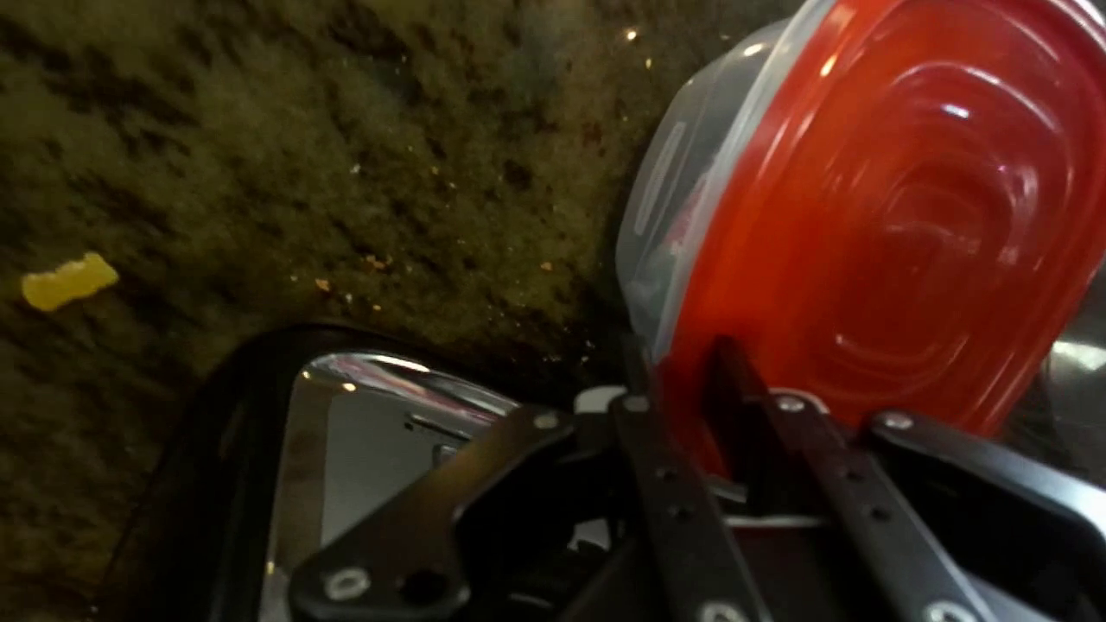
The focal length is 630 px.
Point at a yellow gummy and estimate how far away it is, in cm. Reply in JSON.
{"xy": [82, 277], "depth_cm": 22.4}
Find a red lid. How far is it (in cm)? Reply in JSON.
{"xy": [904, 244], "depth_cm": 17.6}
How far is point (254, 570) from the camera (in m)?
0.15
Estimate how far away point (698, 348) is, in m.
0.16
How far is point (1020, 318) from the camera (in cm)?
18.6
